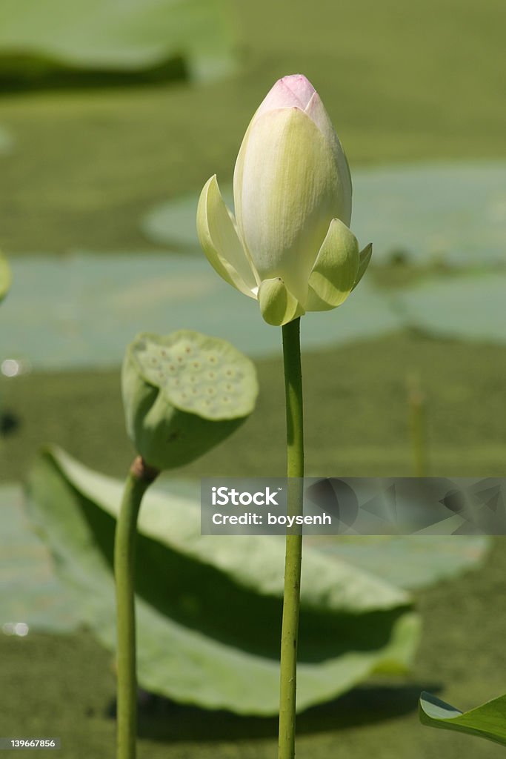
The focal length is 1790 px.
Q1. Order the floating lily pad at (217, 598) and the green sepal at (334, 269) by distance to the camera: which is closest? Use a full sentence.
A1. Of the floating lily pad at (217, 598) and the green sepal at (334, 269), nearest the camera position is the green sepal.

Q2. What is the longest dimension of the outer green petal at (285, 194)? Use a full sentence.
A2. The span of the outer green petal at (285, 194) along its longest direction is 8.1 cm.

Q3. Find the true width of the lotus seed pod. Use a full sentence.
A3. Measured across, the lotus seed pod comes to 6.9 cm.

Q4. check: width of the lotus bud at (285, 211) < 5 cm?
A4. no

Q5. Measure the width of the outer green petal at (285, 194) from the image. Use a full sentence.
A5. From the image, the width of the outer green petal at (285, 194) is estimated at 4.6 cm.

Q6. The lotus bud at (285, 211), length end to end? Use a full sentence.
A6. The longest side of the lotus bud at (285, 211) is approximately 10.5 cm.

Q7. How wide is the green sepal at (334, 269) from the gripper's point of view? Use a full sentence.
A7. The green sepal at (334, 269) is approximately 1.9 cm in width.

